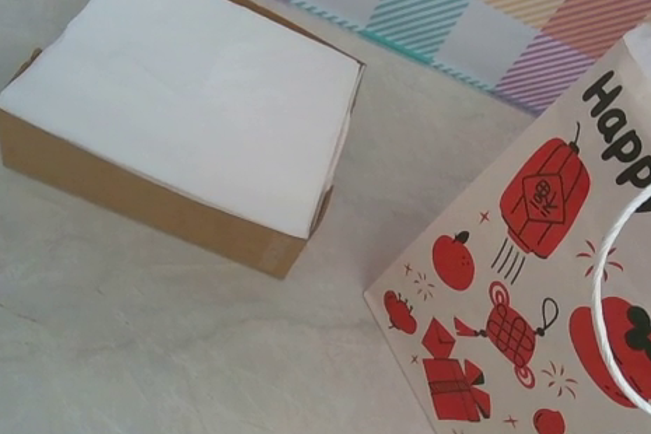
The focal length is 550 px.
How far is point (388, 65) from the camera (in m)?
0.594
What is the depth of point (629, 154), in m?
0.232
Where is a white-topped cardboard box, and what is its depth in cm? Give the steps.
Pixel: (179, 107)
Opposite edges: (52, 44), (336, 163)
Apparent size = √((336 - 52)² + (163 - 44)²) = 308 px
Physical size ≈ 20.5 cm
Distance = focal length · physical size / apparent size = 550 · 20.5 / 308 = 36.6 cm
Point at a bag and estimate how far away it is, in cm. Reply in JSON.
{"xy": [622, 284], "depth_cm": 24.8}
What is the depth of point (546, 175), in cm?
27.2
